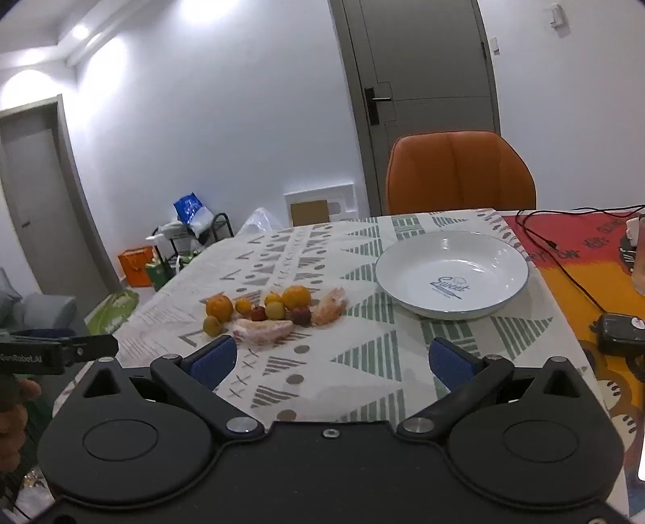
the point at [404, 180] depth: 31.6 inches
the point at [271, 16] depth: 53.4 inches
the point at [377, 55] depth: 55.7 inches
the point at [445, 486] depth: 1.5 inches
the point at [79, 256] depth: 79.4 inches
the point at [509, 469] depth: 1.5 inches
